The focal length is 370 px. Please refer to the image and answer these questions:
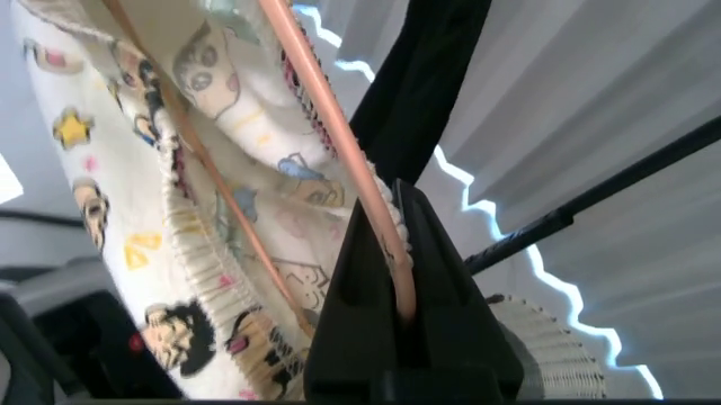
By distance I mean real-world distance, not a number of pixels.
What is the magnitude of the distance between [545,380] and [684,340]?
0.663m

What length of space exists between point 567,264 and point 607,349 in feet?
1.173

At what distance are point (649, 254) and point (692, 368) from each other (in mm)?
439

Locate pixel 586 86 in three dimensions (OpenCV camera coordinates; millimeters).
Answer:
(627, -322, 992)

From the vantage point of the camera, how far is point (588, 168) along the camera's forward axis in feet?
3.681

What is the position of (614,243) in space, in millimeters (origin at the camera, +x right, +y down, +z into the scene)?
(825, 132, 1160)

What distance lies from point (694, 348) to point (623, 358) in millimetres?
253

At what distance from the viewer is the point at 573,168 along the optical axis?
3.782 ft

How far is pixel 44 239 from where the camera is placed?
3.068ft

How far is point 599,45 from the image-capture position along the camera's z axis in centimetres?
92.3

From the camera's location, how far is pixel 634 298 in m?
1.199

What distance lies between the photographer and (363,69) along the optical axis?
1.586 m

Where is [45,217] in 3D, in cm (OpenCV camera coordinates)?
(-84.0, 4.1, 95.9)

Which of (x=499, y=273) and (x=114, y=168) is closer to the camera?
(x=114, y=168)

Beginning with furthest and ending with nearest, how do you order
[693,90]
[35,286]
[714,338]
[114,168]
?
1. [714,338]
2. [693,90]
3. [35,286]
4. [114,168]

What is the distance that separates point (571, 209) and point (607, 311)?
104.5 cm

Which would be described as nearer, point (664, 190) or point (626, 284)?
point (664, 190)

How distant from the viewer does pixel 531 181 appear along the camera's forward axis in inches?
50.04

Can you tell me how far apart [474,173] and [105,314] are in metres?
1.230

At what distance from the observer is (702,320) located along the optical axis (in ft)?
3.540

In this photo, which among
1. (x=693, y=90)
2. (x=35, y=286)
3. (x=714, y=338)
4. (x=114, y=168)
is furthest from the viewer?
(x=714, y=338)

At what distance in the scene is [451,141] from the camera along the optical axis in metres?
1.382

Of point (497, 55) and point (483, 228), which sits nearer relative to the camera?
point (497, 55)
